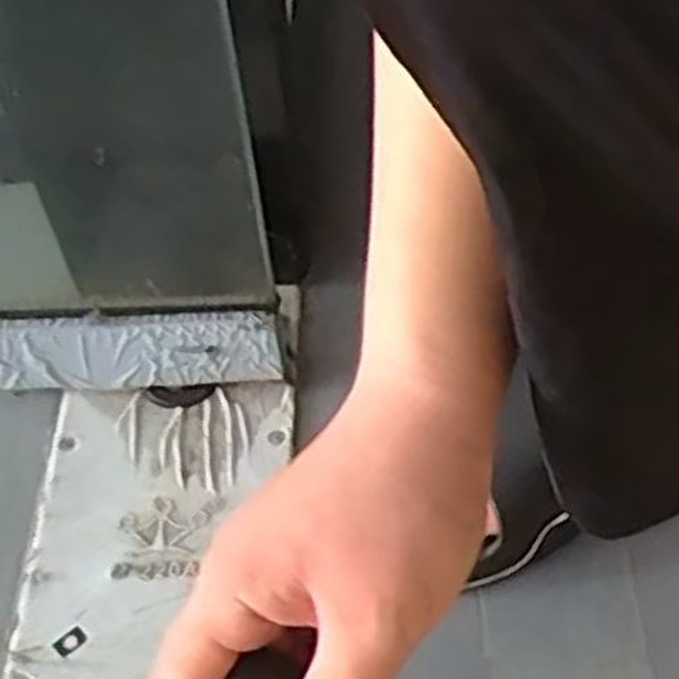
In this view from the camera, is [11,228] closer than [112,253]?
No

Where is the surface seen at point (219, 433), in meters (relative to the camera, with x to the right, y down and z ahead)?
(-0.064, 0.051, 0.520)

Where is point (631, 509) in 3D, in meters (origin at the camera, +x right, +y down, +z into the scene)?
(0.117, 0.068, 0.376)

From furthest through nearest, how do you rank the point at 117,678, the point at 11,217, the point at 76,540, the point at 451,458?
1. the point at 11,217
2. the point at 76,540
3. the point at 117,678
4. the point at 451,458

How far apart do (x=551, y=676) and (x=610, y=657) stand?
2.9cm

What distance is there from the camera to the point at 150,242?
565 millimetres

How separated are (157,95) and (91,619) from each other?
253 millimetres

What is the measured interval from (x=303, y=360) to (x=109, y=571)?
0.158 metres

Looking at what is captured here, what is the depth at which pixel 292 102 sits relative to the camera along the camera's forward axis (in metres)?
0.513

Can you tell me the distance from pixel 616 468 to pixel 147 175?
11.83 inches

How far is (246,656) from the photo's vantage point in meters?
0.296

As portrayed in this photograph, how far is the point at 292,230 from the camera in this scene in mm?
567

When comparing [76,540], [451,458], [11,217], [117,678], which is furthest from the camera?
[11,217]

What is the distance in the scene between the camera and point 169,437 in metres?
0.522

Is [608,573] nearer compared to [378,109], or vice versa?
[378,109]

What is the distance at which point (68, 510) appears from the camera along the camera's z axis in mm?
499

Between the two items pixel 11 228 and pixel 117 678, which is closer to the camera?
pixel 117 678

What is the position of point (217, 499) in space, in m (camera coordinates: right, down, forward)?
(-0.062, 0.082, 0.496)

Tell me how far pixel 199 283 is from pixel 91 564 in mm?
187

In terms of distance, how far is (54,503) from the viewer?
50.1 cm

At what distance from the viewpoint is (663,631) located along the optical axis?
1.431 feet

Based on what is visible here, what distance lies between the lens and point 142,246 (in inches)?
22.17
